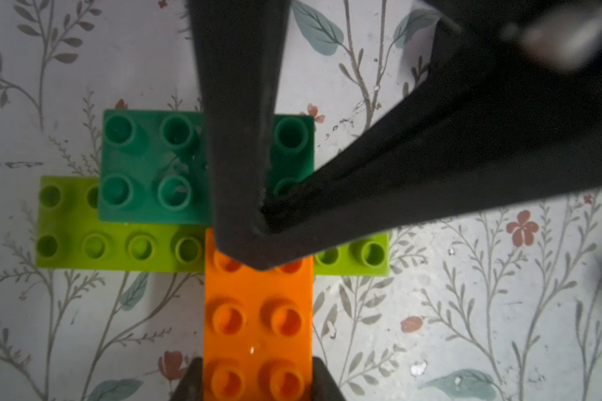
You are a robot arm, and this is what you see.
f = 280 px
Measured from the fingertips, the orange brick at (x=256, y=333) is 2.6 cm away.
